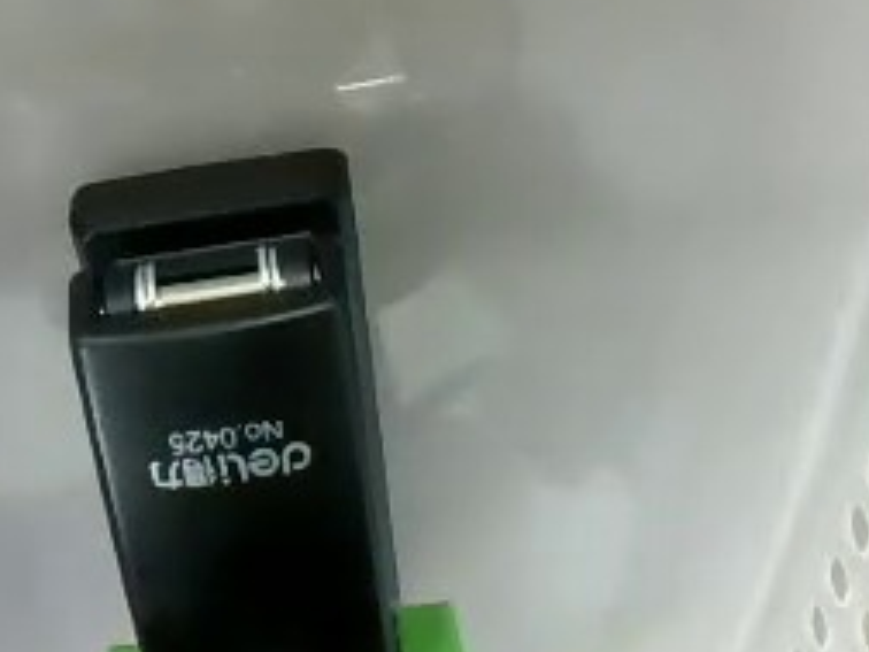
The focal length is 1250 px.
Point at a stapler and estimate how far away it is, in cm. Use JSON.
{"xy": [250, 608], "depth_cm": 12.7}
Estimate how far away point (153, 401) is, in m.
0.119
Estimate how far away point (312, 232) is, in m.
0.127
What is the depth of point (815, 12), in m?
0.141
